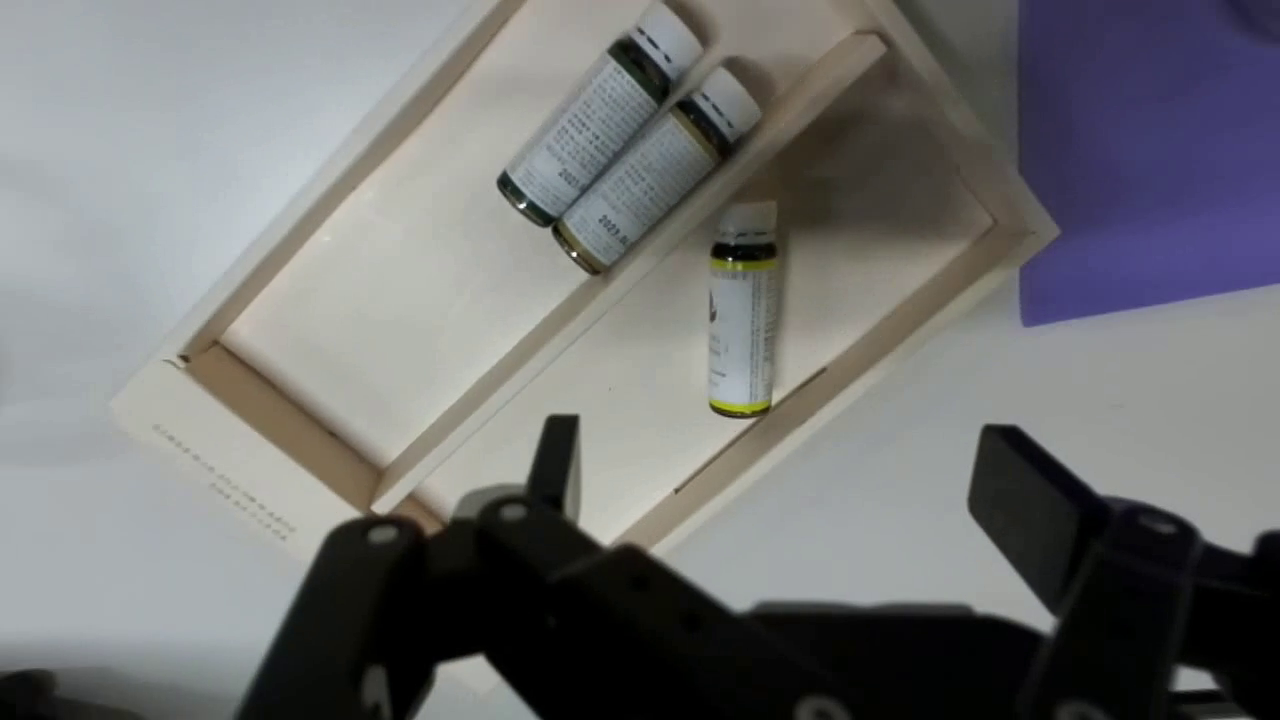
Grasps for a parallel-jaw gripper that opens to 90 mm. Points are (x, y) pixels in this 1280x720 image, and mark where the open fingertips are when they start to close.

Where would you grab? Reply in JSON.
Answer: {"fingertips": [[679, 310], [800, 308]]}

